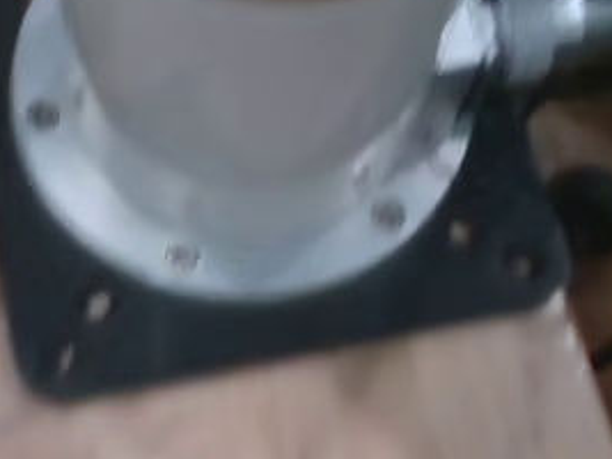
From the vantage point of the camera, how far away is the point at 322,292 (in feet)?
1.169

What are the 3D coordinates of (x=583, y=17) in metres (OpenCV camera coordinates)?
(0.067, -0.051, 0.358)

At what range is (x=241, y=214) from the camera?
1.144 feet

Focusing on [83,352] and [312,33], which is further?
[83,352]

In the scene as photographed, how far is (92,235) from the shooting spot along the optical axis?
0.350m

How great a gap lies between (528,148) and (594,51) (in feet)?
0.112

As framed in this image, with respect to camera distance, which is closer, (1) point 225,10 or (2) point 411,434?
(1) point 225,10

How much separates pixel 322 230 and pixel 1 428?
0.095m

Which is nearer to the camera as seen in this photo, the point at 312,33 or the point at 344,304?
the point at 312,33

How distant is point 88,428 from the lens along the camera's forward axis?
13.61 inches

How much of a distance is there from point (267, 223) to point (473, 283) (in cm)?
5.7

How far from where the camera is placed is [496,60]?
0.354 metres

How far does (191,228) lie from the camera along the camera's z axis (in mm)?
352

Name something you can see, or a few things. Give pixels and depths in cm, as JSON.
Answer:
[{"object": "black plate", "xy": [76, 299], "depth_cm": 35.6}]

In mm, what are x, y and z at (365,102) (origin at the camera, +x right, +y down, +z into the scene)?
(13, -27, 311)

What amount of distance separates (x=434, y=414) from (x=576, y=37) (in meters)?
0.098

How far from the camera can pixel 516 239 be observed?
37.5 centimetres

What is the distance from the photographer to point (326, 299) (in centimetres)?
36.1
